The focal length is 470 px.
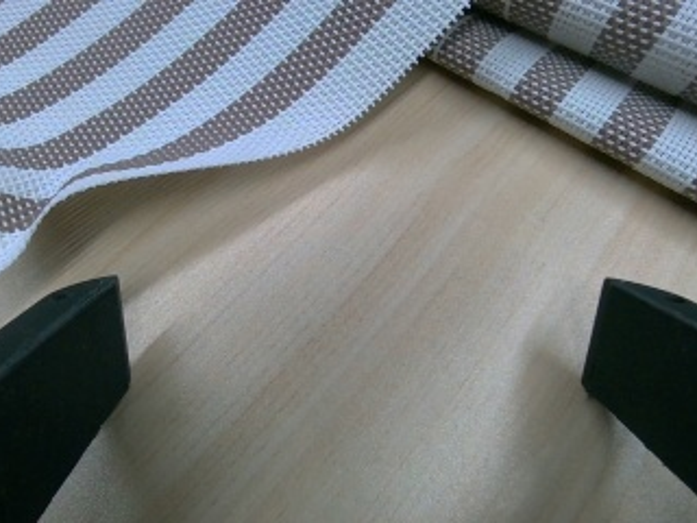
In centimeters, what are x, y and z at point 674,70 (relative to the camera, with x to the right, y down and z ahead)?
(7.5, -4.4, 11.5)

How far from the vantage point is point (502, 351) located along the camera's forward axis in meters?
0.10

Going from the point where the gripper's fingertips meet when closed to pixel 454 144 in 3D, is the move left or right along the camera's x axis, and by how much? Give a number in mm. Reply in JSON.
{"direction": "right", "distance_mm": 27}

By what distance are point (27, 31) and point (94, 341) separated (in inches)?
4.78

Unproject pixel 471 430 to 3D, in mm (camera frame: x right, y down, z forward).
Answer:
(24, 33, 95)

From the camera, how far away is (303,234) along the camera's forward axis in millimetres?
113

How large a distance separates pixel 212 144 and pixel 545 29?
9.1 centimetres

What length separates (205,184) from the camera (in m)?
0.12

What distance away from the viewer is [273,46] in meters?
0.13

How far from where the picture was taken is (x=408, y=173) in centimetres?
12.3

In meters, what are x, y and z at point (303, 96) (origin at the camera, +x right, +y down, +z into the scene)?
(-0.012, -0.045, 0.128)

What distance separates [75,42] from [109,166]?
55 millimetres

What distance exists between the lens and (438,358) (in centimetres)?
10.1

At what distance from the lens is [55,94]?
126 mm

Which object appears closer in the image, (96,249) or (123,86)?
(96,249)

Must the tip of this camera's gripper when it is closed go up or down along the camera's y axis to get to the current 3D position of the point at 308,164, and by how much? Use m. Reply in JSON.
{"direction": "up", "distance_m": 0.033}

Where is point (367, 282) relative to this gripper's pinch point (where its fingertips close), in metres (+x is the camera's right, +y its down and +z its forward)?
(0.003, -0.003, -0.006)

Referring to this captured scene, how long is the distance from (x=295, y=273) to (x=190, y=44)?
77 mm

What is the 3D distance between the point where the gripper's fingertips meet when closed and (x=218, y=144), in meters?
0.05

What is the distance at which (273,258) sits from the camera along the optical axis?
0.11 meters

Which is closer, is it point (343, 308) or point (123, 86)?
point (343, 308)

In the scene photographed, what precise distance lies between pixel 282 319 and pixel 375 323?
0.02m

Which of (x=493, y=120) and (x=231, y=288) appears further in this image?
(x=493, y=120)

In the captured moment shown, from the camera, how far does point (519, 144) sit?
129mm

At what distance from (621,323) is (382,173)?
64 mm
